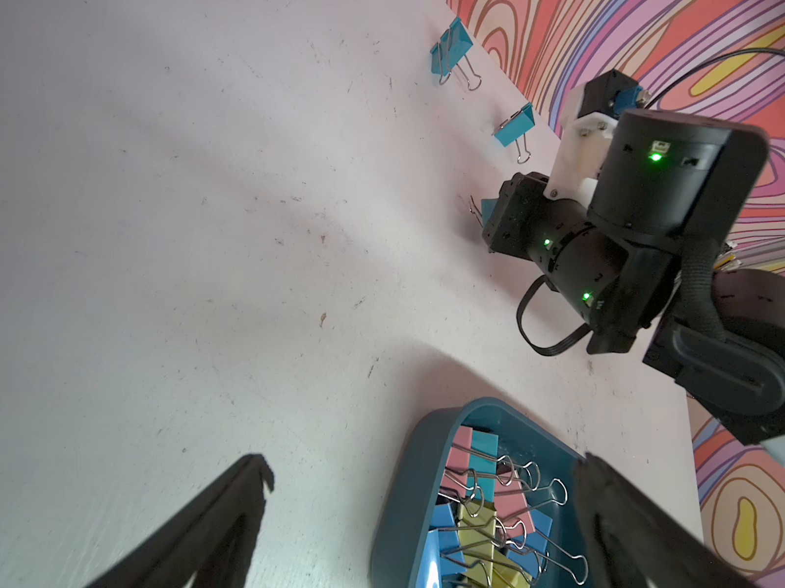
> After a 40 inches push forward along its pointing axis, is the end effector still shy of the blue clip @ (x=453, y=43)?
no
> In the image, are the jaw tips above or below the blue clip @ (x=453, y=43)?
below
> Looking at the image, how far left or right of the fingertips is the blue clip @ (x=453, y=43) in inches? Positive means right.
1.7
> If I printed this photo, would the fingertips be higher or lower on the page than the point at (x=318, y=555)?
higher
